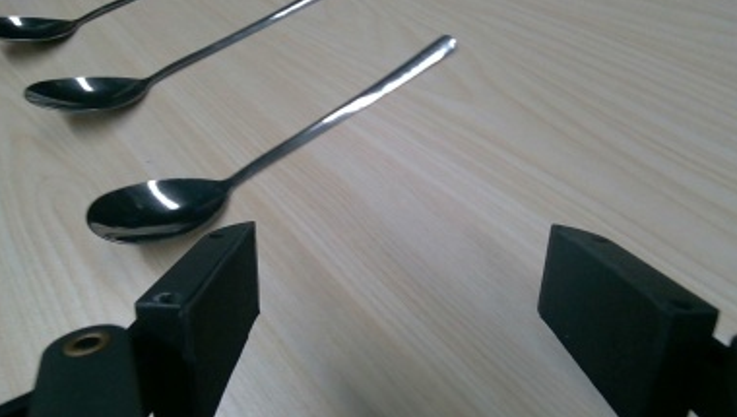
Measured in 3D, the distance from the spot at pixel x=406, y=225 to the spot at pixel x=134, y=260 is 11 centimeters.
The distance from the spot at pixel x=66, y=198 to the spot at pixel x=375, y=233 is 14 centimeters.
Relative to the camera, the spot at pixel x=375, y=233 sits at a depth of 16 centimeters.
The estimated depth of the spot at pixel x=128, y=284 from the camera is 16 centimeters.
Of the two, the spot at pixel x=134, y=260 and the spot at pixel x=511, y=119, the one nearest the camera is the spot at pixel x=134, y=260.
